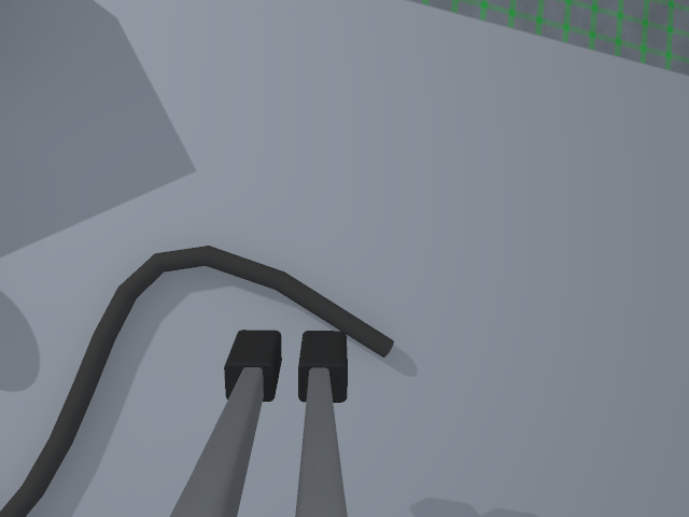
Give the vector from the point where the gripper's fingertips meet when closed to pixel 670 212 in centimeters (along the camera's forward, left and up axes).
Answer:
(7.1, -14.0, 4.0)

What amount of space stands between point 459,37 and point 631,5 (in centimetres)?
100.6

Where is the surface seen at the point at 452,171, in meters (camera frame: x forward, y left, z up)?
(0.189, -0.039, 0.031)

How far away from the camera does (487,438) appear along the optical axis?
17.8cm

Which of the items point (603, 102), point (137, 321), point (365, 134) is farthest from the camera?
point (603, 102)

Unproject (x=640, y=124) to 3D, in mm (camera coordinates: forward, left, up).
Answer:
(207, -117, 53)

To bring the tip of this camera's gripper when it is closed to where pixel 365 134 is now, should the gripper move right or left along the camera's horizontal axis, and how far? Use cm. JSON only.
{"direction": "right", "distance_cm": 2.1}

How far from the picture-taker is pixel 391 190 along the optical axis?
0.602 feet

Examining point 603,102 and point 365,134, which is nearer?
point 365,134

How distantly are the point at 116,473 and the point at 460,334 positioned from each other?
0.383 ft

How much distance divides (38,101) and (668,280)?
230 mm

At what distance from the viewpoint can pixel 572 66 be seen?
20.4cm

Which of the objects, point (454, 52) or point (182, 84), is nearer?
point (182, 84)

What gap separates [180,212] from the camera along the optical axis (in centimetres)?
16.9

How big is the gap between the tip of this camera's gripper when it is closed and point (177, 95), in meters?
0.096

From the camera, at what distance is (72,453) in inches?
6.05

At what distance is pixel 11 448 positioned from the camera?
0.495ft

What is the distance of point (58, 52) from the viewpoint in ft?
0.551

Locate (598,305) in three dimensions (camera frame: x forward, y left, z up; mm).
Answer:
(193, -93, -17)

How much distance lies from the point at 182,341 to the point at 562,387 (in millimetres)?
132

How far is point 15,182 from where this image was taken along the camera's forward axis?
0.160m

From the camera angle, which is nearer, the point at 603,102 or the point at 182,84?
the point at 182,84

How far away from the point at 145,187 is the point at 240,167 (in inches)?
1.21

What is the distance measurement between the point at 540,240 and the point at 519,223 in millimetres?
10

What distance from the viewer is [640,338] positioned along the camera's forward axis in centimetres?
19.4

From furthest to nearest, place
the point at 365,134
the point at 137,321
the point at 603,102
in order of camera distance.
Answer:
1. the point at 603,102
2. the point at 365,134
3. the point at 137,321
